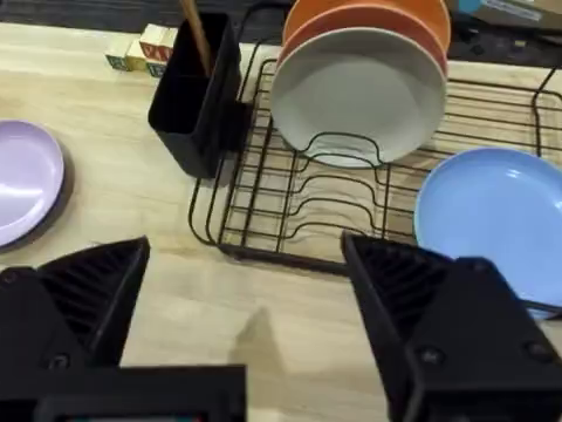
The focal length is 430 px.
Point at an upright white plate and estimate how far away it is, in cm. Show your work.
Location: (357, 95)
Edges: (271, 97), (444, 97)
Apparent size = 444 - 271 = 173 px
Physical size ≈ 17.2 cm
Distance from the camera = focal length · physical size / apparent size = 430 · 17.2 / 173 = 42.8 cm
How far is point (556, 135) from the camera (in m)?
0.506
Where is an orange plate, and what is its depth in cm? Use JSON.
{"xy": [363, 18], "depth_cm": 39.1}
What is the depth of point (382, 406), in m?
0.413
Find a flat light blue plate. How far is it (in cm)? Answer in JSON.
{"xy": [498, 229], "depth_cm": 44.5}
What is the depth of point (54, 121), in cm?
57.8
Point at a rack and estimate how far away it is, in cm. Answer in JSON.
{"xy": [258, 201], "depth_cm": 50.6}
